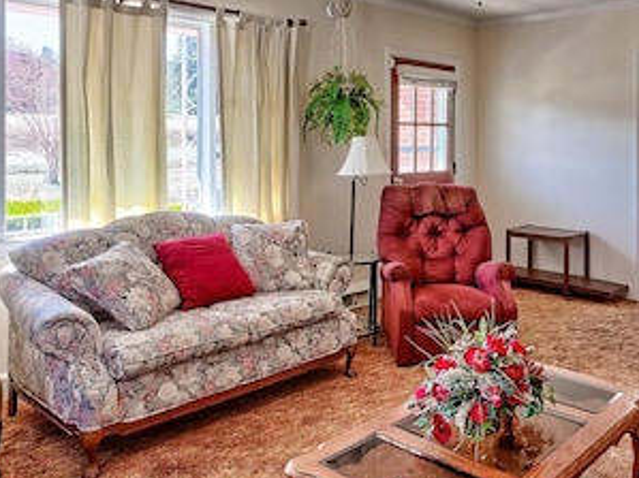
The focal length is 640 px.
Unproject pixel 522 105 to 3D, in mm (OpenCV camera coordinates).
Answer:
(1896, -1246, 5715)

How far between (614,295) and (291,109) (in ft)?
9.73

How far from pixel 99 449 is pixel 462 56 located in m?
4.52

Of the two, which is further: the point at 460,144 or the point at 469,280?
the point at 460,144

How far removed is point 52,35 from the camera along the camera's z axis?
3573 millimetres

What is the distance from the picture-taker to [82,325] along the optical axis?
2723 millimetres

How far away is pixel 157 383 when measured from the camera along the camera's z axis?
289cm

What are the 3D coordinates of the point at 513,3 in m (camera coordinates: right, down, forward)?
(1.63, -1.98, 5.05)

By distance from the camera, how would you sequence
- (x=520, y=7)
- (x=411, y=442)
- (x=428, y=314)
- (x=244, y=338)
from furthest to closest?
(x=520, y=7) > (x=428, y=314) > (x=244, y=338) > (x=411, y=442)

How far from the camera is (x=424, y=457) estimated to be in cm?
199

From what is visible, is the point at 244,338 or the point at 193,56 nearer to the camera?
the point at 244,338

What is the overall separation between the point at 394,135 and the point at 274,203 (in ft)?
4.82

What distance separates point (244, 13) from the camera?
4.20m

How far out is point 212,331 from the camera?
3034 millimetres

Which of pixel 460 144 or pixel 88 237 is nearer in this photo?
pixel 88 237

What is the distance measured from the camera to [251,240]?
3.75 m

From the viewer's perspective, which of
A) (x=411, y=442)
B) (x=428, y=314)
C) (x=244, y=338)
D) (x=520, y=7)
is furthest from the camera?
(x=520, y=7)

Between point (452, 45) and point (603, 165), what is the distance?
68.9 inches

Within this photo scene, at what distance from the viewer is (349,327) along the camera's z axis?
3.64m

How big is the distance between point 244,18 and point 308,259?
167cm

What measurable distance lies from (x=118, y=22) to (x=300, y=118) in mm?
1394

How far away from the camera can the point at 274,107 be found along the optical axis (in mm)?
4367

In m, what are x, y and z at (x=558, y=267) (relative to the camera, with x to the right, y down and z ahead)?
(2.19, 0.25, 5.72)
